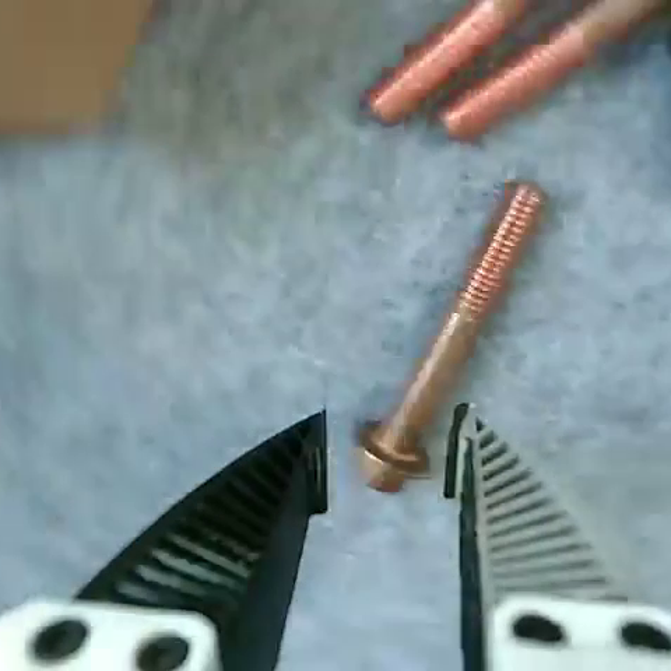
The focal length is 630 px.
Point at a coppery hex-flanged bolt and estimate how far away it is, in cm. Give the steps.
Location: (394, 455)
Endpoints: (378, 488), (512, 182)
Apparent size = √((512 - 378)² + (488 - 182)²) = 334 px
Real size ≈ 7.4 cm
Depth = focal length · real size / apparent size = 630 · 7.4 / 334 = 14.0 cm
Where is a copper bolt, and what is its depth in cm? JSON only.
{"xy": [450, 48], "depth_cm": 11.6}
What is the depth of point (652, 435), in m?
0.142
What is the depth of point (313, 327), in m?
0.146
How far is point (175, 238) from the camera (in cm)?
14.5
